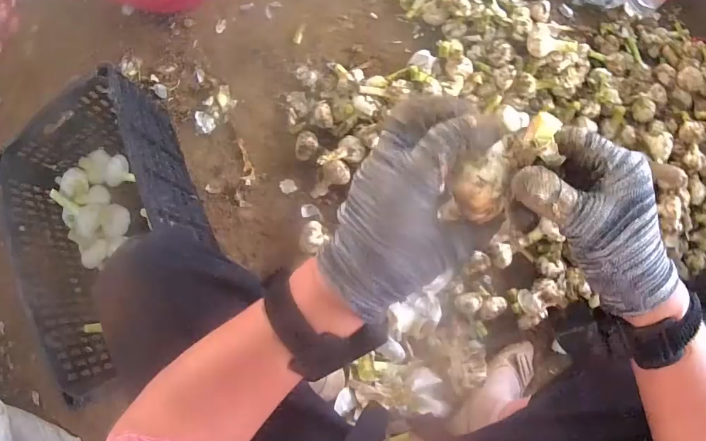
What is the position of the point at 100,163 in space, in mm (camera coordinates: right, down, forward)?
(-443, -90, 663)

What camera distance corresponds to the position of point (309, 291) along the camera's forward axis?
0.26m

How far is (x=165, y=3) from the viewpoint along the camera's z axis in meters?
0.76

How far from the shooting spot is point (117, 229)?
2.135 ft

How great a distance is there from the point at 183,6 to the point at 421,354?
798mm

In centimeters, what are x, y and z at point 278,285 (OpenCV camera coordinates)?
(-4.8, 4.1, 27.4)

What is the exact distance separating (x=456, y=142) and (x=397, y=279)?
0.08 metres

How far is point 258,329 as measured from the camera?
0.26m

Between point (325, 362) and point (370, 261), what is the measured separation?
0.09 m

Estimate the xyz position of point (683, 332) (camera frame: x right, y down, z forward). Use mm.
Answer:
(200, 74, 208)

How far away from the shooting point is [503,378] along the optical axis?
626mm

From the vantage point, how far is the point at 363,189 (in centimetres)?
24.5

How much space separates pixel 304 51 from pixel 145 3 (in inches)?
15.00

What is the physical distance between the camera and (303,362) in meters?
0.27

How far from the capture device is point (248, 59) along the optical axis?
76.3cm

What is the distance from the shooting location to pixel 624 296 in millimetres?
218

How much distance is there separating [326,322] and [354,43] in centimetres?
63.0
